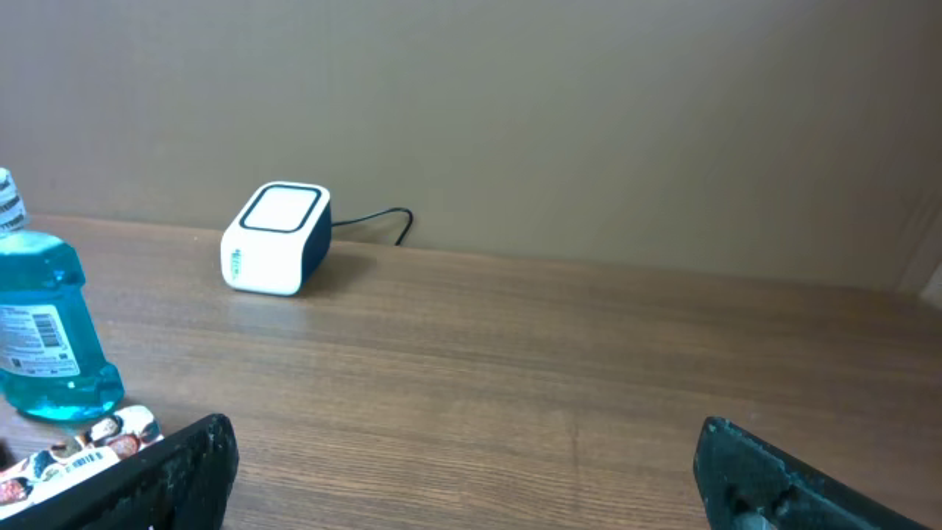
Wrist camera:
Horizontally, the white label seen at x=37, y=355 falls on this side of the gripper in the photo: left
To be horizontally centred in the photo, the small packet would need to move right.
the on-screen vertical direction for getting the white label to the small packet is down
